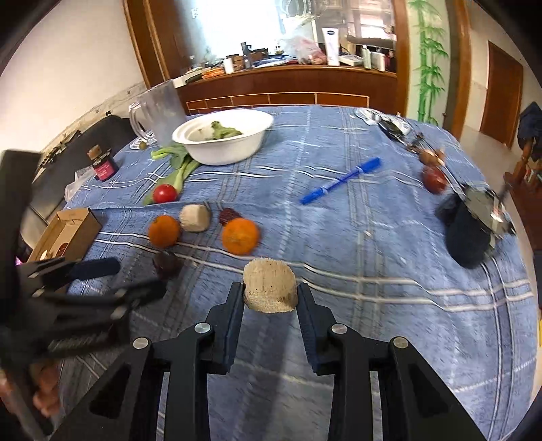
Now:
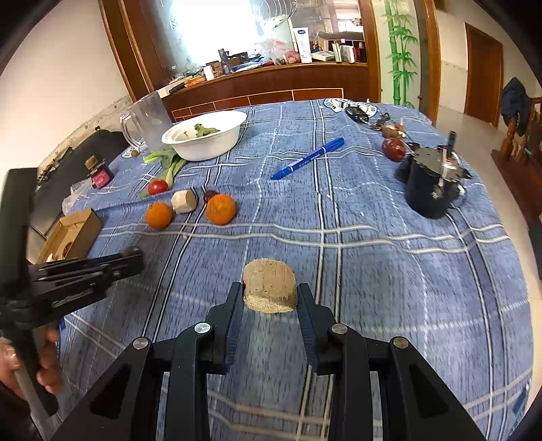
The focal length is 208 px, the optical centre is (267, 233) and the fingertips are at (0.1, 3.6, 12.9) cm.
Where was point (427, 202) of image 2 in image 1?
[468, 252]
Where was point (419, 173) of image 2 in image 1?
[468, 220]
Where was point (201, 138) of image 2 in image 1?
[218, 141]
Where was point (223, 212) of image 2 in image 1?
[244, 243]
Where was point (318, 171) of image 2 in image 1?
[354, 198]
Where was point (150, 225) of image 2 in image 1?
[153, 241]
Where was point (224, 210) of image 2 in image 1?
[246, 241]
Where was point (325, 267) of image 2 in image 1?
[361, 323]
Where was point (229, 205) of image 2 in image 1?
[252, 234]
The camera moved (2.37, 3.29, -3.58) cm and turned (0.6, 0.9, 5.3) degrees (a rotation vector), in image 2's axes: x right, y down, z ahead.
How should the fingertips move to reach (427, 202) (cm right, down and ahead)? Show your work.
In image 1: (468, 252)
Lens distortion: too large to triangulate
Depth ≈ 15.5 cm
Right of the camera ≈ 15.4 cm
Down from the camera ≈ -3.0 cm
From the fingertips = (right, down, depth) - fingertips = (15.4, -3.0, 15.5) - (0.1, 3.6, 12.9) = (15.3, -6.6, 2.6) cm
Would the fingertips close on that exact spot? no
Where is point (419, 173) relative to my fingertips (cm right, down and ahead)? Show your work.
In image 1: (468, 220)
Lens distortion: too large to triangulate
Depth ≈ 14.9 cm
Right of the camera ≈ 14.1 cm
Down from the camera ≈ -5.6 cm
From the fingertips = (right, down, depth) - fingertips = (14.1, -5.6, 14.9) - (0.1, 3.6, 12.9) = (14.0, -9.2, 2.0) cm
Would the fingertips close on that exact spot? no
